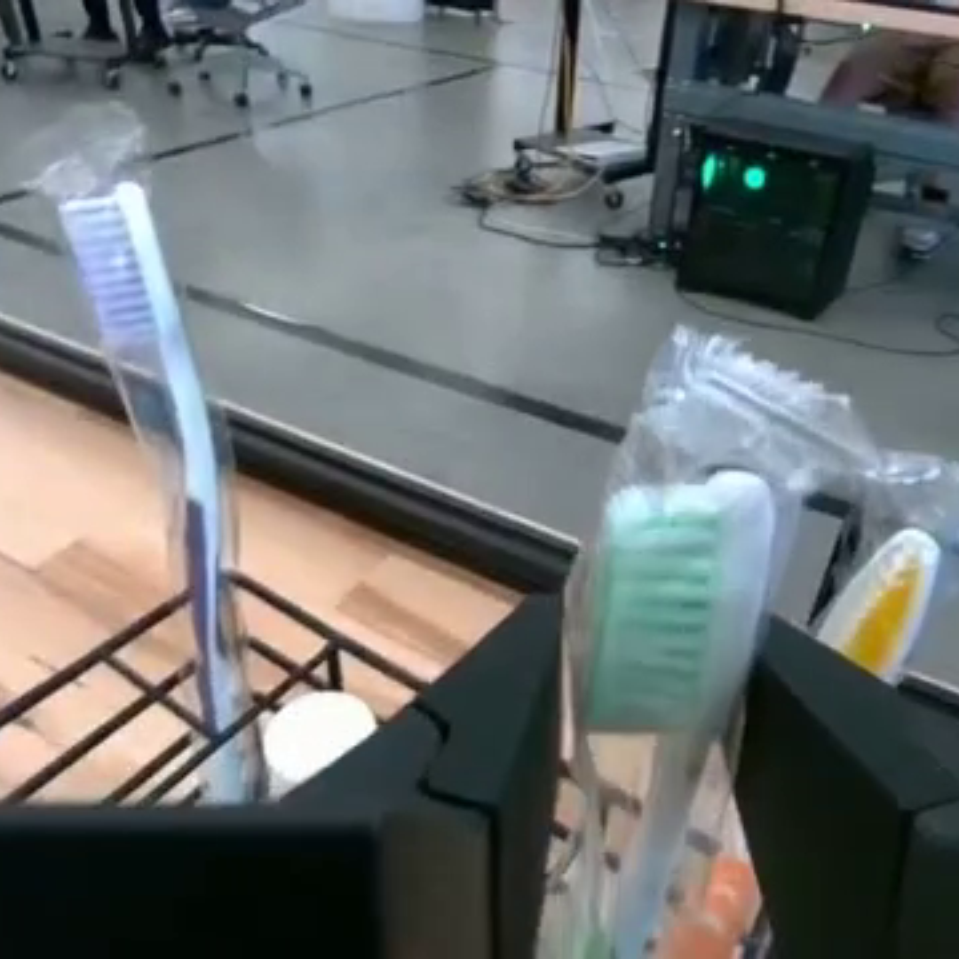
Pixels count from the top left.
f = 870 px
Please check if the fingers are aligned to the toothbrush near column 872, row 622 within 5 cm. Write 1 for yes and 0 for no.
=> 1
